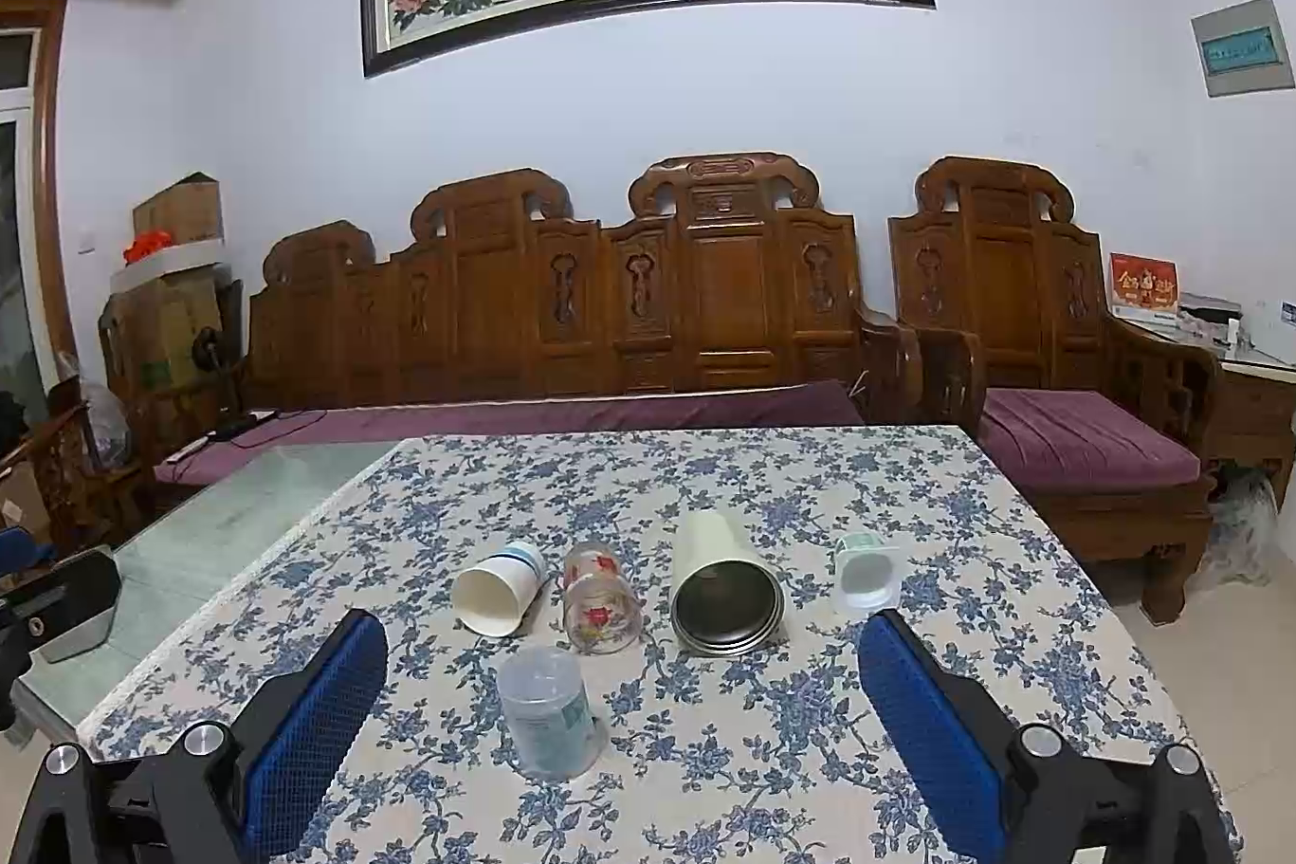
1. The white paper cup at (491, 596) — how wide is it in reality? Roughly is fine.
Approximately 0.06 m
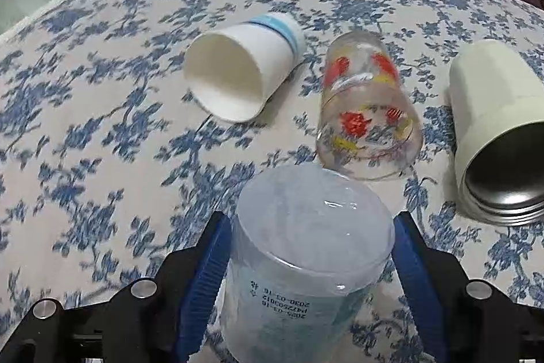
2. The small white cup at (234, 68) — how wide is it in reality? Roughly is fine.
Approximately 0.06 m
